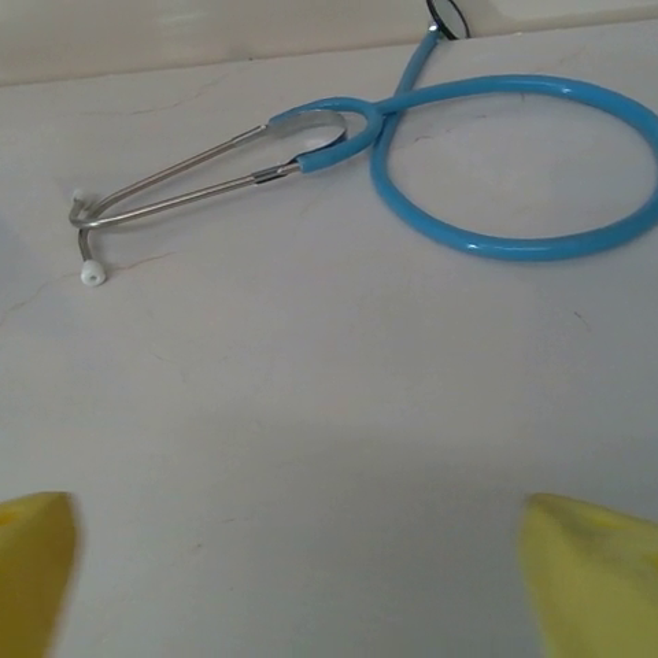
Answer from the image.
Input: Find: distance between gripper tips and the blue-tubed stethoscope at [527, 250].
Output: ~16.8 cm.
